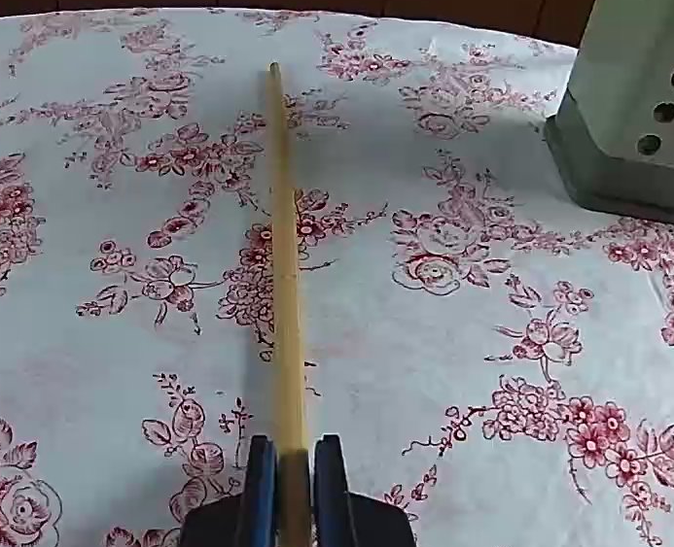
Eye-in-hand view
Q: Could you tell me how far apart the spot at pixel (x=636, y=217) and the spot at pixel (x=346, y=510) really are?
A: The spot at pixel (x=346, y=510) lies at a distance from the spot at pixel (x=636, y=217) of about 17.6 centimetres.
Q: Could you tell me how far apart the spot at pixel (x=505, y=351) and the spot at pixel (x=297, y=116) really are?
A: The spot at pixel (x=297, y=116) lies at a distance from the spot at pixel (x=505, y=351) of about 11.7 centimetres.
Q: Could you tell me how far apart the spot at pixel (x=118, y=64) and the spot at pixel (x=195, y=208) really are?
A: The spot at pixel (x=195, y=208) lies at a distance from the spot at pixel (x=118, y=64) of about 9.9 centimetres.
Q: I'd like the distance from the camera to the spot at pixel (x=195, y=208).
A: In camera coordinates, the spot at pixel (x=195, y=208) has a depth of 18.0 centimetres.
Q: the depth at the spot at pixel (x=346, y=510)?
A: The spot at pixel (x=346, y=510) has a depth from the camera of 8.9 centimetres.
